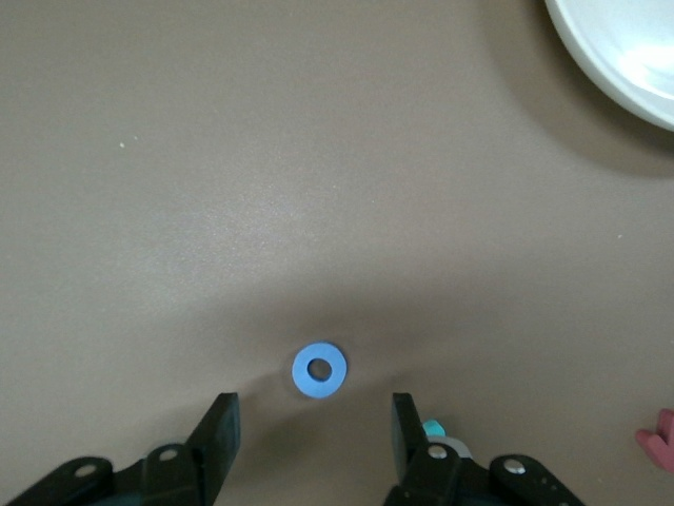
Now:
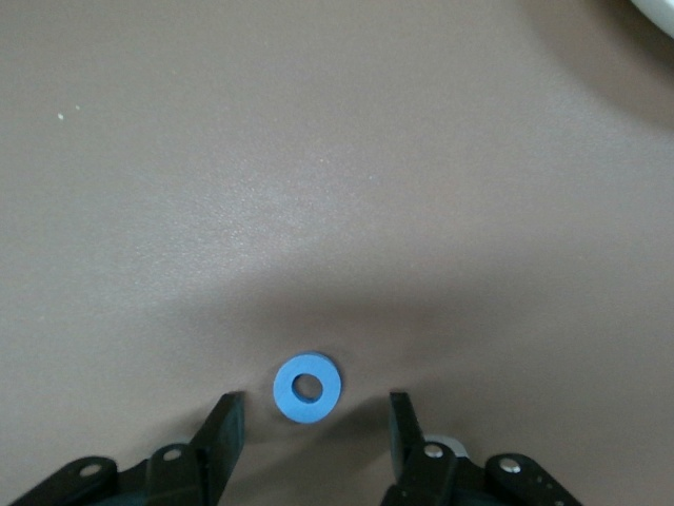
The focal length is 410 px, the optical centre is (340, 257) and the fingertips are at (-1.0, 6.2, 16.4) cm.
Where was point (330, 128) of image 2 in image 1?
[341, 160]
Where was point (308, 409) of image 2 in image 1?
[320, 386]
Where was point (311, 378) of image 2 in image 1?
[322, 362]
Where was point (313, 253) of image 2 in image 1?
[325, 261]
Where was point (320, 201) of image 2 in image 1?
[332, 220]
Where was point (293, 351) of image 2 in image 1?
[307, 340]
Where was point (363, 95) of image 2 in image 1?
[368, 134]
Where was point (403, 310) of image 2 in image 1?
[397, 309]
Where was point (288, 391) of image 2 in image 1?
[304, 372]
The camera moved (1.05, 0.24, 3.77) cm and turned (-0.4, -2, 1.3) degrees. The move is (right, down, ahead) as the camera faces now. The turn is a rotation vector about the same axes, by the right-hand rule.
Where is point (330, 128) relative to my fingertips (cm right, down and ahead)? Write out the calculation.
Match in image 1: (341, 160)
Lens distortion: small
Corrected for the turn = (341, 160) rotated by (0.4, 2, -1.3) degrees = (353, 157)
Parallax in y = 157 − 128 = 29 px
Pixels from centre = 157 − 257 = -100 px
Depth = (focal length × move down − pixels from centre × move ahead) ÷ parallax = (410 × 0.24 − (-100) × 3.77) ÷ 29 = (98.4 − (-377)) ÷ 29 = 475.4 ÷ 29 = 16.4 cm
Right of the camera = (x − centre x) × depth ÷ focal length = (330 − 340) × 16.4 ÷ 410 = -0.4 cm
Down from the camera = (y − centre y) × depth ÷ focal length = (128 − 257) × 16.4 ÷ 410 = -5.2 cm
Offset = (right, down, depth) − fingertips = (-0.4, -5.2, 16.4) − (-1.0, 6.2, 16.4) = (0.6, -11.4, 0.0) cm
If I closed now, would that point be between the fingertips? no
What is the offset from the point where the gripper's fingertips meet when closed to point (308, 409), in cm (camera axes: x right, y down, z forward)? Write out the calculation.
Match in image 1: (320, 386)
Lens distortion: small
Corrected for the turn = (320, 386) rotated by (0.4, 2, -1.3) degrees = (337, 383)
Parallax in x = 337 − 308 = 29 px
Pixels from centre = 337 − 340 = -3 px
Depth = (focal length × move right − pixels from centre × move ahead) ÷ parallax = (410 × 1.05 − (-3) × 3.77) ÷ 29 = (430.5 − (-11.31)) ÷ 29 = 441.81 ÷ 29 = 15.2 cm
Right of the camera = (x − centre x) × depth ÷ focal length = (308 − 340) × 15.2 ÷ 410 = -1.2 cm
Down from the camera = (y − centre y) × depth ÷ focal length = (409 − 257) × 15.2 ÷ 410 = 5.6 cm
Offset = (right, down, depth) − fingertips = (-1.2, 5.6, 15.2) − (-1.0, 6.2, 16.4) = (-0.2, -0.6, -1.2) cm
If I closed now, would that point be between the fingertips? yes
